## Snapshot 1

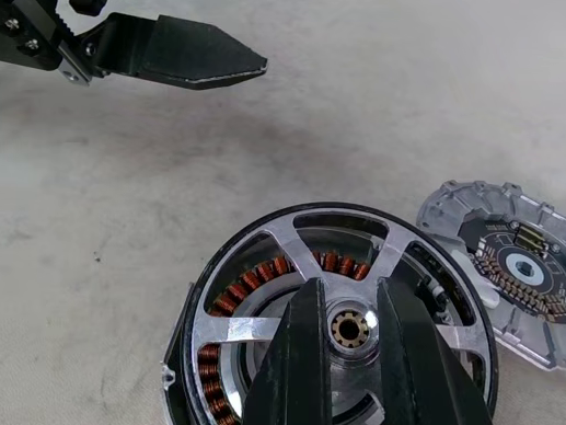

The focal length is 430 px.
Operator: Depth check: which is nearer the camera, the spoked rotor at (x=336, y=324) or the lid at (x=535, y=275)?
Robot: the spoked rotor
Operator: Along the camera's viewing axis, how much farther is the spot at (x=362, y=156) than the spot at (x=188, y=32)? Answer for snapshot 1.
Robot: 1.2 inches
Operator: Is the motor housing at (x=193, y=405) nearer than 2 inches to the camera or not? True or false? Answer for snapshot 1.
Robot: false
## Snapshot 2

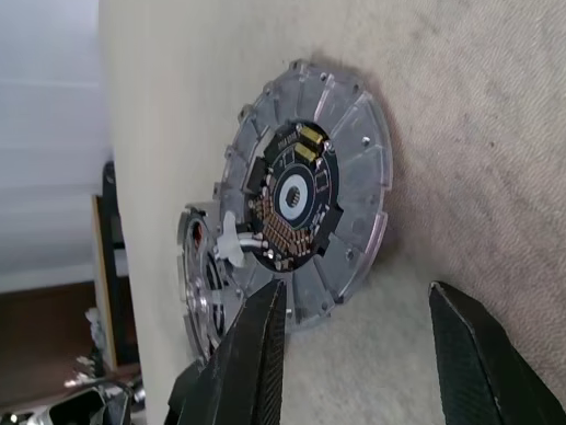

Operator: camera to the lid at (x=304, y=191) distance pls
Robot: 5.9 inches
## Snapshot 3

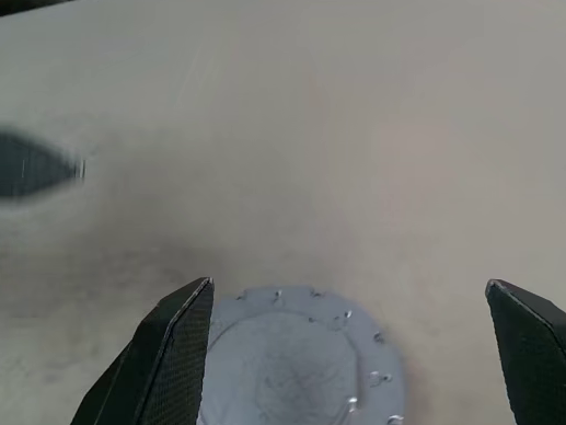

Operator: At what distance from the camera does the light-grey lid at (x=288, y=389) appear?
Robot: 5.5 inches
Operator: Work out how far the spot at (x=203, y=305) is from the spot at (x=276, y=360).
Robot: 2.4 inches
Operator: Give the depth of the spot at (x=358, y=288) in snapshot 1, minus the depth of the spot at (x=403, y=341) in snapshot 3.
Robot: -2.9 inches
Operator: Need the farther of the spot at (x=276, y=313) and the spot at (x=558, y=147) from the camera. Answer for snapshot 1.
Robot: the spot at (x=558, y=147)
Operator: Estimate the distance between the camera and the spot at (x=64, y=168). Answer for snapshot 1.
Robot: 7.8 inches
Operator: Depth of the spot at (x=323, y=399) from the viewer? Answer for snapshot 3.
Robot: 5.4 inches
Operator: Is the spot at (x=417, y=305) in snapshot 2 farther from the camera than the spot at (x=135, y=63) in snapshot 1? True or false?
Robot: false
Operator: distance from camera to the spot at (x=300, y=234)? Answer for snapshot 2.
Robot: 5.9 inches
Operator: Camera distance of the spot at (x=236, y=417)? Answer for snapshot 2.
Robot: 2.4 inches
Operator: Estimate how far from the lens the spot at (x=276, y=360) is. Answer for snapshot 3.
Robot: 5.8 inches
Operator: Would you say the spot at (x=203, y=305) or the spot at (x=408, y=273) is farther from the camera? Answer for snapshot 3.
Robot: the spot at (x=408, y=273)
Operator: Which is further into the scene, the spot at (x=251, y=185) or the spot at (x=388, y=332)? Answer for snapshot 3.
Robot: the spot at (x=251, y=185)
